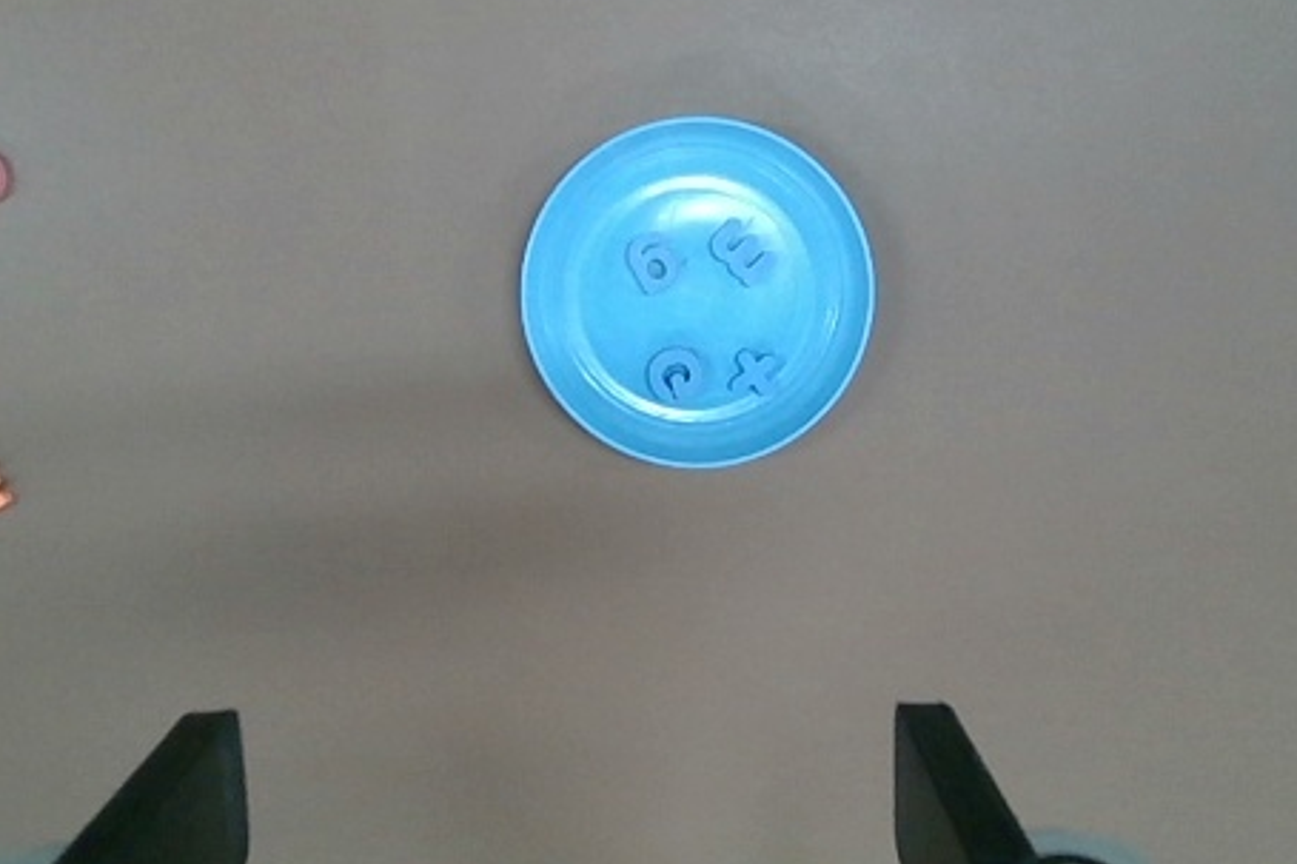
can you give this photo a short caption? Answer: blue letters on a blue plate
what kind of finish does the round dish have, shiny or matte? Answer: smooth and shiny
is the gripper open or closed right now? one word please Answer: open
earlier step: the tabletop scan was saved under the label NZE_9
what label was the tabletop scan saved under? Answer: the tabletop scan was saved under the label NZE_9.
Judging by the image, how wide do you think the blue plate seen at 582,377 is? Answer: 199 mm
